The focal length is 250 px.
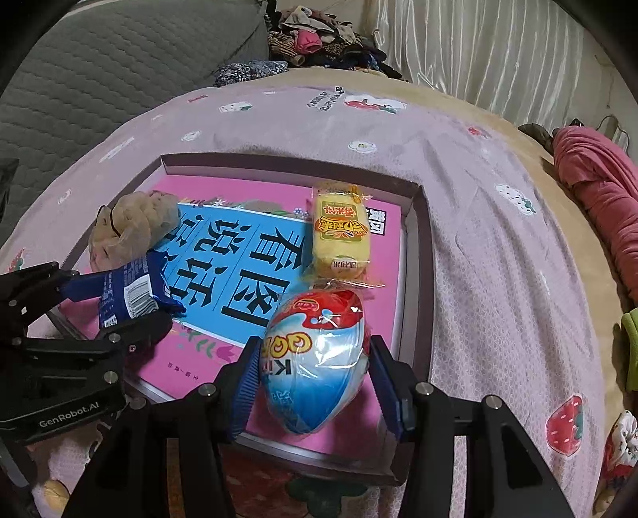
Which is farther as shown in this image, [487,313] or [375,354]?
[487,313]

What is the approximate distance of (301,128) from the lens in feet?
1.020

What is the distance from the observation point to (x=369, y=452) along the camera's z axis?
0.106 meters

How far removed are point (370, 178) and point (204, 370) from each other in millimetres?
207

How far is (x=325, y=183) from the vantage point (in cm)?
22.5

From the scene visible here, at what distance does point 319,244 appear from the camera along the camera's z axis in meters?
0.156

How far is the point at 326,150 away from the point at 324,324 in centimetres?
24.5

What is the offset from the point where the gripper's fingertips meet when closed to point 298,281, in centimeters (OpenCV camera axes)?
(-1.4, -3.5, 4.2)

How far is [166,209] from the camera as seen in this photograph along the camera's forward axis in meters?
0.176

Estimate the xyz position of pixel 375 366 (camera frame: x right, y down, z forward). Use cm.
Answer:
(2.5, 3.8, 9.9)

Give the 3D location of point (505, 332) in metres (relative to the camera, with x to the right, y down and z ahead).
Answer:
(0.146, 0.042, 0.144)

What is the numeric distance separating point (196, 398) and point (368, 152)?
0.299m

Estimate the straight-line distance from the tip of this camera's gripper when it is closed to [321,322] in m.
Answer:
0.038

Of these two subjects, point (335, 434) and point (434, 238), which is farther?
point (434, 238)

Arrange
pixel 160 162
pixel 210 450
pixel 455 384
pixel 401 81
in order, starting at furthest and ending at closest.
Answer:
1. pixel 401 81
2. pixel 160 162
3. pixel 455 384
4. pixel 210 450

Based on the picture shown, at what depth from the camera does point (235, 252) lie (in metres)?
0.184

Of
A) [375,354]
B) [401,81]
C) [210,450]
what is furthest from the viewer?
[401,81]

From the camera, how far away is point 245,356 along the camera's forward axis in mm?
96

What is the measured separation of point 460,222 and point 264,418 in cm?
23.6

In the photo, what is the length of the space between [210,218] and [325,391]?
18.6 centimetres

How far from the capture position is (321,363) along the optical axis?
0.088 m

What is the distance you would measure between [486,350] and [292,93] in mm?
623

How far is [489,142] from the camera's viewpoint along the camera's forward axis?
38.4 cm

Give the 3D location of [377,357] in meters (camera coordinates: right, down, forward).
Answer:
(0.026, 0.033, 0.098)

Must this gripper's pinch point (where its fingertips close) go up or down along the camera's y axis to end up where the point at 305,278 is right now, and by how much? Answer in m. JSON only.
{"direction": "up", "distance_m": 0.036}

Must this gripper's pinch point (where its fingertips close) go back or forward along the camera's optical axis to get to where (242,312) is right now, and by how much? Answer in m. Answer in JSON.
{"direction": "forward", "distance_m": 0.027}
